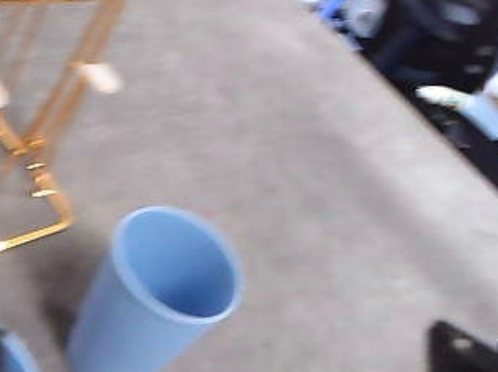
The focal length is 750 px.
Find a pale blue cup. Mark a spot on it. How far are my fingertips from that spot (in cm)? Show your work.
Where the fingertips would meet: pixel (216, 349), depth ≈ 13.3 cm
Pale blue cup: pixel (166, 283), depth ≈ 48.5 cm
Ahead = object depth − fingertip depth = 48.5 − 13.3 = 35.2 cm
Right of the fingertips ≈ -3.3 cm
Down from the fingertips ≈ 2.9 cm
Distance = √(ahead² + right² + down²) = √(35.2² + (-3.3)² + 2.9²) = 35.5 cm
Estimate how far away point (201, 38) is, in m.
0.858
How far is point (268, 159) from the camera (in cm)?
76.1
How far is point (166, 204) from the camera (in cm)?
63.6
